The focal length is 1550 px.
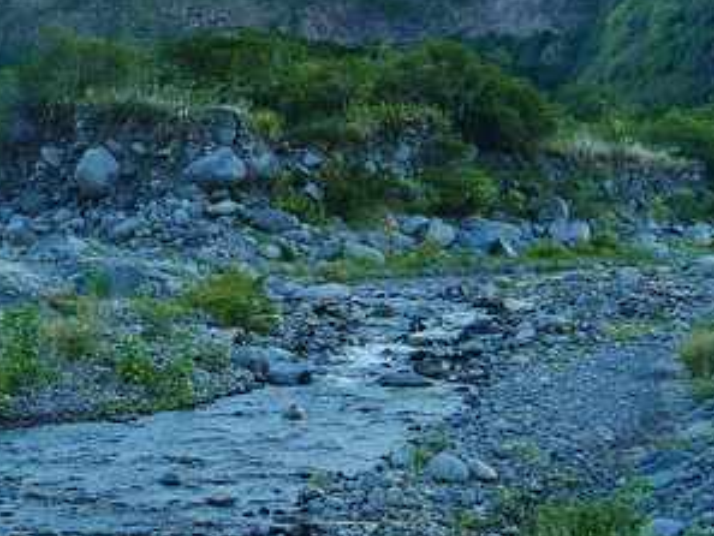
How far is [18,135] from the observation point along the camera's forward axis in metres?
32.1

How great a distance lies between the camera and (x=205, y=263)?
25513mm

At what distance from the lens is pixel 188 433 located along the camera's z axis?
1450 centimetres

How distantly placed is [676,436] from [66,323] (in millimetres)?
7531

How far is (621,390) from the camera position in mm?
15549

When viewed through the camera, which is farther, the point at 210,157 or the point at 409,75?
the point at 409,75

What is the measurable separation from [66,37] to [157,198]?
6461mm

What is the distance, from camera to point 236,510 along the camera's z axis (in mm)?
11421

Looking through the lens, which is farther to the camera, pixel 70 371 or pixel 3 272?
pixel 3 272

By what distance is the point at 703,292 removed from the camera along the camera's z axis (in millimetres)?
23843

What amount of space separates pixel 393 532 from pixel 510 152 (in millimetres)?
25277

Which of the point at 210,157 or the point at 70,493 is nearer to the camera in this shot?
the point at 70,493

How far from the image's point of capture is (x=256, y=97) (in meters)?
33.1

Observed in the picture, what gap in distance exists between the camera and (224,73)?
33.9 m

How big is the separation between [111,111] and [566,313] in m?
12.5

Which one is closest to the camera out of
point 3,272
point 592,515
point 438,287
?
point 592,515

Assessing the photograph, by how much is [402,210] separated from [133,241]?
6409 millimetres

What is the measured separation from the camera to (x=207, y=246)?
88.1ft

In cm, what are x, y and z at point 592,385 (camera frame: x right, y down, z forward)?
(230, 117, 1588)

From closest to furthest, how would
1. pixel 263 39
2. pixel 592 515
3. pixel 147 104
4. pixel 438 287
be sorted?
pixel 592 515 → pixel 438 287 → pixel 147 104 → pixel 263 39

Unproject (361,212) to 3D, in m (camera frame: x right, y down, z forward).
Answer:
(0.06, -1.07, 30.37)

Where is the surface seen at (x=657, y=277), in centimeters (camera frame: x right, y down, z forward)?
(478, 16, 2597)

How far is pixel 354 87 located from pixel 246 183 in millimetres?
4984
